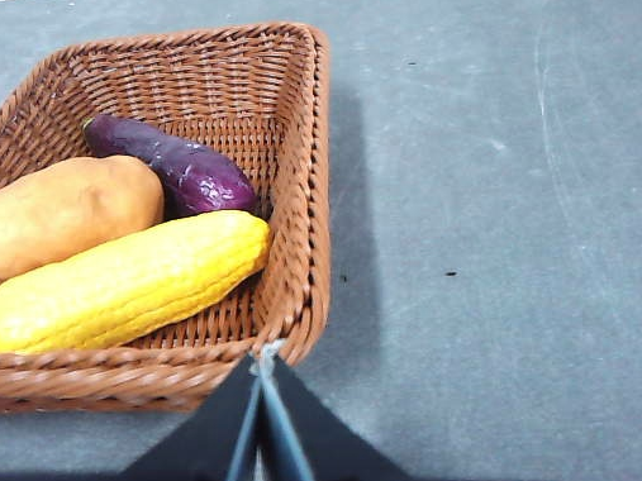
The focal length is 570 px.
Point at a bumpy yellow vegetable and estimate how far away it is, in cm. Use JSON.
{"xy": [150, 279], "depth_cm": 23.5}
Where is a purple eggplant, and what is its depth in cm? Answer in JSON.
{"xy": [203, 181], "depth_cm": 28.0}
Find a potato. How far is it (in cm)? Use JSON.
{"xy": [74, 205], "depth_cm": 24.6}
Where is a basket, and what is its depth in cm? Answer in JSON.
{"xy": [242, 89], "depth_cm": 39.6}
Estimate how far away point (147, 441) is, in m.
0.23
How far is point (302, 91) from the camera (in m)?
0.32
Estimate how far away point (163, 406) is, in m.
0.22
